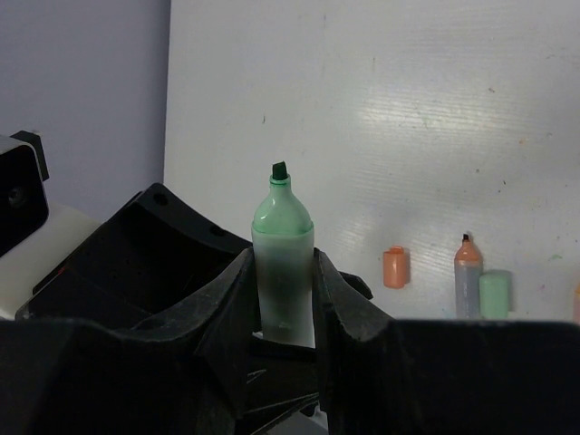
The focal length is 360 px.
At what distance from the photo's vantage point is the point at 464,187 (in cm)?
35.5

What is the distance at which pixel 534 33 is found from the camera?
1.010ft

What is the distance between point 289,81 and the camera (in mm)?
458

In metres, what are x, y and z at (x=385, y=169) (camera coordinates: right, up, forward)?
(0.099, 0.051, 0.399)

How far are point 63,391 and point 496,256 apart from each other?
0.381m

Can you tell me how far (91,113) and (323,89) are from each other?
1.168 ft

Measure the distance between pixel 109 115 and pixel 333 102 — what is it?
0.363 meters

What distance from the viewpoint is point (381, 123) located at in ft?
1.298

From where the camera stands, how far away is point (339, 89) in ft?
1.376

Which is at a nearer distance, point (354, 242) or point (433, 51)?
point (433, 51)

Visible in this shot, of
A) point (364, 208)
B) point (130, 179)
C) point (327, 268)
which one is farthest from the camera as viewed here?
point (130, 179)

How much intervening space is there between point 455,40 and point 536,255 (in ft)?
0.718

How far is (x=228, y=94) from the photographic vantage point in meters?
0.521

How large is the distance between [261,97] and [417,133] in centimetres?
22.2

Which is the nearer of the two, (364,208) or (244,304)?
(244,304)

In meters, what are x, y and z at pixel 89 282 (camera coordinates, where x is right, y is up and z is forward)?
(-0.079, -0.025, 0.134)

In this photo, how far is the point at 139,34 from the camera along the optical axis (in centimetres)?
56.4

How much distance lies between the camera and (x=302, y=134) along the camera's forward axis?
45.7cm

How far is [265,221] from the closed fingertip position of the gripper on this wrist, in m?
0.027

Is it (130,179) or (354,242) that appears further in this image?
(130,179)

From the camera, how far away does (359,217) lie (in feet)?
1.393

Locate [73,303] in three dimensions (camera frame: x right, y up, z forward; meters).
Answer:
(-0.080, -0.031, 0.126)

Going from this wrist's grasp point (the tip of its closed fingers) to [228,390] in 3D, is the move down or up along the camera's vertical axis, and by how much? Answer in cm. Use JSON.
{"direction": "down", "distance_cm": 2.4}

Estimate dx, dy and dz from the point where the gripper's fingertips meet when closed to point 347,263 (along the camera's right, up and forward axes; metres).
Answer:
(0.067, -0.040, 0.292)

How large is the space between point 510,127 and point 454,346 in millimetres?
358

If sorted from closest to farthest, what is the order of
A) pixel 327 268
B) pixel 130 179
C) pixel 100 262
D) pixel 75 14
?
pixel 327 268 → pixel 100 262 → pixel 75 14 → pixel 130 179

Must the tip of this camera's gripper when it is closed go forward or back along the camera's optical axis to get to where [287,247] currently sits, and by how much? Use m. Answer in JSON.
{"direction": "back", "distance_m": 0.018}
